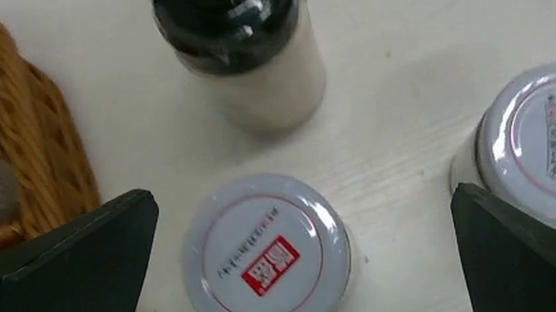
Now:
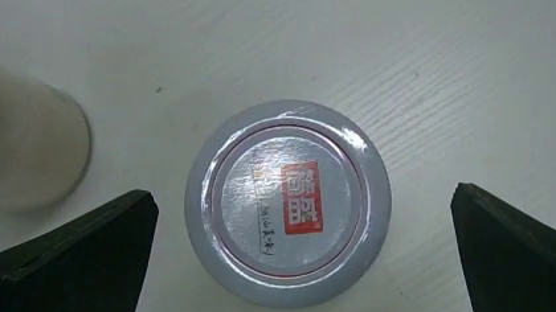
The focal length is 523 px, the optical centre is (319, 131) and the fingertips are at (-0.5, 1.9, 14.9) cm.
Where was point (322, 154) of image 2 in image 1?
out of view
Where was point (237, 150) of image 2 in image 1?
[535, 94]
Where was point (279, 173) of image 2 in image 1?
out of view
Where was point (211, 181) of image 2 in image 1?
[511, 114]
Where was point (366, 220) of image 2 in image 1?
out of view
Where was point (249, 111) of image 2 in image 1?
[535, 69]
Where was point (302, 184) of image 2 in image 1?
out of view
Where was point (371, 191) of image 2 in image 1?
out of view
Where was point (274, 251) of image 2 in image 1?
out of view
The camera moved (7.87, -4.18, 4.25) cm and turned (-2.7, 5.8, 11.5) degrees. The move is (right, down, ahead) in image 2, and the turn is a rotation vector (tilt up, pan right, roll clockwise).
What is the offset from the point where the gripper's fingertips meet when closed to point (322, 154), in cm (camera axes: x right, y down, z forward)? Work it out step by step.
Match in image 1: out of view, so can't triangulate
Estimated depth: about 15.1 cm
Right of the camera = (x - centre x) * depth / focal length = (322 - 319) * 15.1 / 523 = 0.1 cm
Down from the camera = (y - centre y) * depth / focal length = (154 - 131) * 15.1 / 523 = 0.7 cm
From the fingertips = (right, down, depth) - fingertips = (0.1, 0.7, 15.1) - (-0.5, 1.9, 14.9) = (0.6, -1.2, 0.2) cm
Between the fingers? maybe
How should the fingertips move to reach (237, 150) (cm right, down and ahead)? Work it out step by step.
Match in image 1: (535, 94)
Lens distortion: small
Without the rotation = (535, 94) rotated by (2.7, -5.8, -11.5) degrees = (463, 35)
Parallax in x = 463 - 237 = 226 px
Pixels from centre = 463 - 319 = 144 px
Depth = (focal length * move right - pixels from centre * move ahead) / parallax = (523 * 7.87 - 144 * 4.25) / 226 = (4116.01 - 612) / 226 = 3504.01 / 226 = 15.5 cm
Right of the camera = (x - centre x) * depth / focal length = (237 - 319) * 15.5 / 523 = -2.4 cm
Down from the camera = (y - centre y) * depth / focal length = (150 - 131) * 15.5 / 523 = 0.6 cm
From the fingertips = (right, down, depth) - fingertips = (-2.4, 0.6, 15.5) - (-0.5, 1.9, 14.9) = (-1.9, -1.3, 0.6) cm
Between the fingers? maybe
